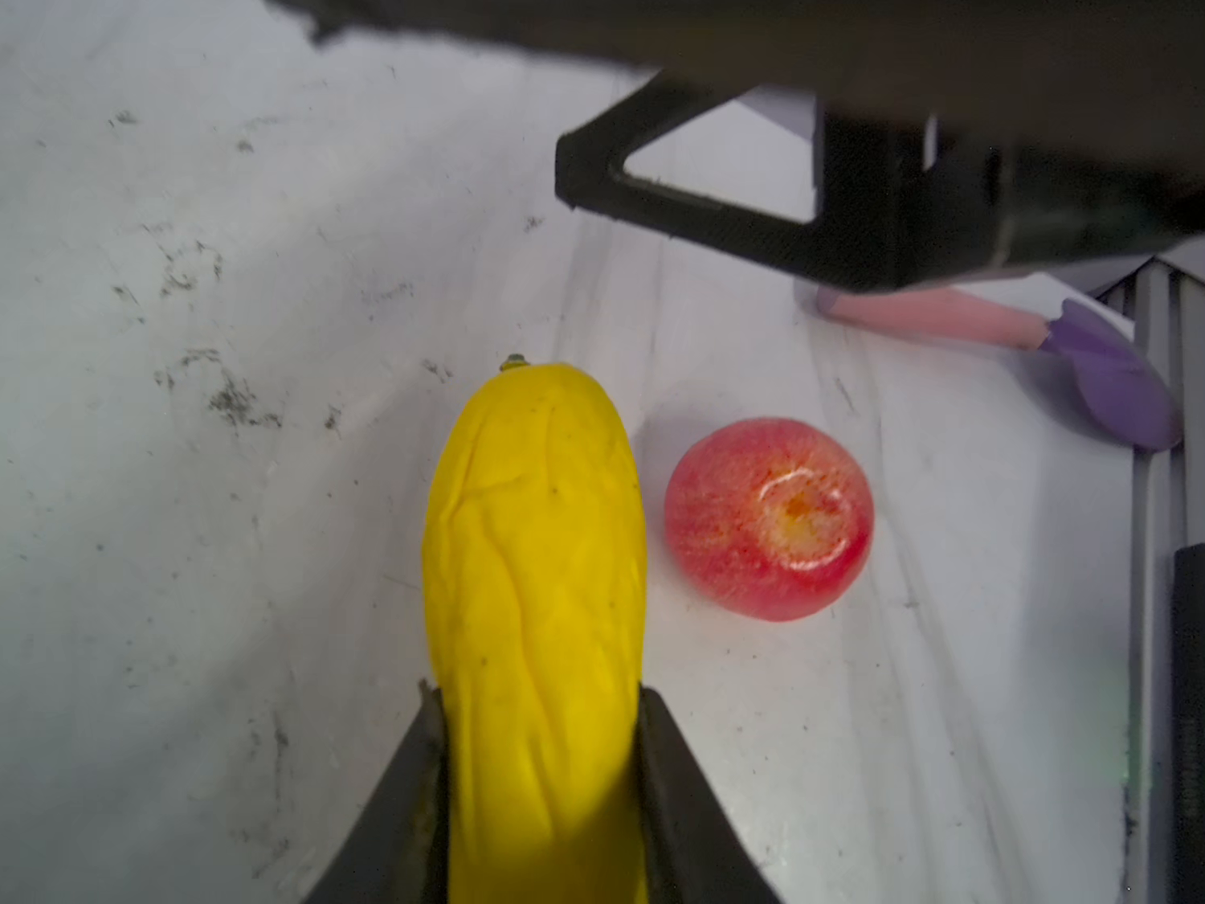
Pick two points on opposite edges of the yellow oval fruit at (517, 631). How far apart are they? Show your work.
Actual size: about 3.5 cm
Endpoints: (427, 631), (643, 631)
Size in pixels = 643 - 427 = 216 px
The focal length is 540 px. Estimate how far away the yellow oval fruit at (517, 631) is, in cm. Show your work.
Depth = focal length * actual size / size in pixels = 540 * 3.5 / 216 = 8.8 cm
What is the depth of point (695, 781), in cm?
7.1
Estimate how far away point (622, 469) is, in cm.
9.9
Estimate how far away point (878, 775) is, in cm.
17.4
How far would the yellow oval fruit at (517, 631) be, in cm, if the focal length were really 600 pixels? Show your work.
Depth = focal length * actual size / size in pixels = 600 * 3.5 / 216 = 9.7 cm
